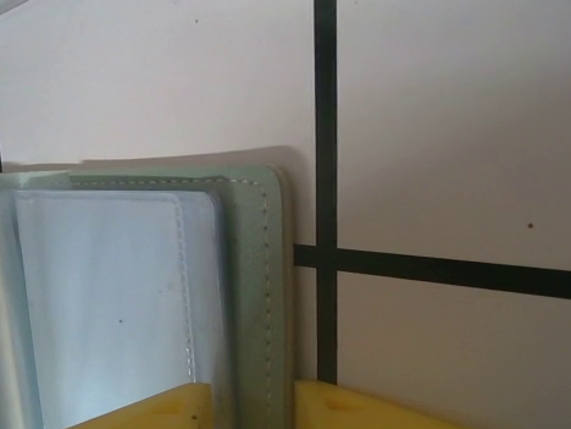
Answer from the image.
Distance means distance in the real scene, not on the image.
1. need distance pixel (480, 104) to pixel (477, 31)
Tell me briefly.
roughly 0.01 meters
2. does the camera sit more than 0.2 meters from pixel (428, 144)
No.
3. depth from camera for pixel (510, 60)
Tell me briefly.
0.07 meters, roughly.
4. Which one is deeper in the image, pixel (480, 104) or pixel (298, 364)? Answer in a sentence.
That would be pixel (298, 364).
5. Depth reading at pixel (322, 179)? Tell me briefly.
Depth: 0.08 meters.
